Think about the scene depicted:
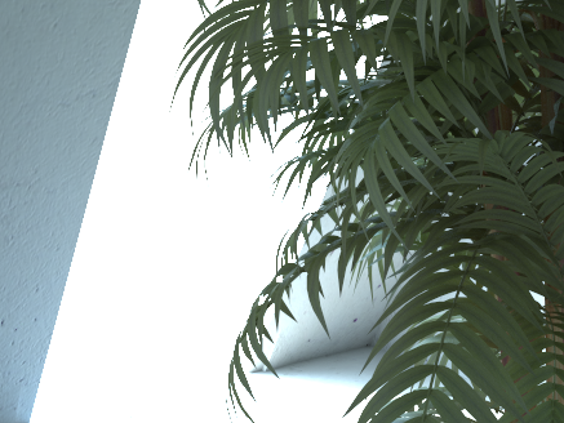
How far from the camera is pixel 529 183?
1.10 meters

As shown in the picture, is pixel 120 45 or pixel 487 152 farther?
pixel 120 45

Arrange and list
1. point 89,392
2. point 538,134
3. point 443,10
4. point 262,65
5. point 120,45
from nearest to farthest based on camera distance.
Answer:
point 262,65 < point 443,10 < point 538,134 < point 120,45 < point 89,392

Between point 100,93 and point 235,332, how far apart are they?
125 centimetres

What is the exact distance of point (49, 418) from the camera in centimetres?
298

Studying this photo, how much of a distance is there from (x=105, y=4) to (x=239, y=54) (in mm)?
1174

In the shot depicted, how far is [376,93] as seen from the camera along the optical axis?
44.7 inches

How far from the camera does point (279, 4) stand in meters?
1.01

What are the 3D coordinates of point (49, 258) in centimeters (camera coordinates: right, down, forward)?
(-52, 10, 254)

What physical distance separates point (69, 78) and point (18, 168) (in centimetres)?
23

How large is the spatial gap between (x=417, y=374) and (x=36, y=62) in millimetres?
1299

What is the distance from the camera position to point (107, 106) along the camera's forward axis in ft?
7.52

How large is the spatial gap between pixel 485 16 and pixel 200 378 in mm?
2226

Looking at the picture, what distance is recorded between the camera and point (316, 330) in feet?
10.9

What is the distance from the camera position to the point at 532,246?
114 centimetres

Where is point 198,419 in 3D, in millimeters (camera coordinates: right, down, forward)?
(-214, 527, 2935)

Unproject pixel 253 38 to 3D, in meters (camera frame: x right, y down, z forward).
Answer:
(-0.02, -0.15, 1.00)

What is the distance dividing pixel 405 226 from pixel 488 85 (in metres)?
0.23

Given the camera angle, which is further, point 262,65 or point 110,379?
point 110,379

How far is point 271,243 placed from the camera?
10.2ft

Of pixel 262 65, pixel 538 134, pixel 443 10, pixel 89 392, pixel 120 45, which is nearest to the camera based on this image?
pixel 262 65

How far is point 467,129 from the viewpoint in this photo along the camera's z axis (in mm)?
1205

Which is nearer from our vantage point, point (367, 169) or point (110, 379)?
point (367, 169)
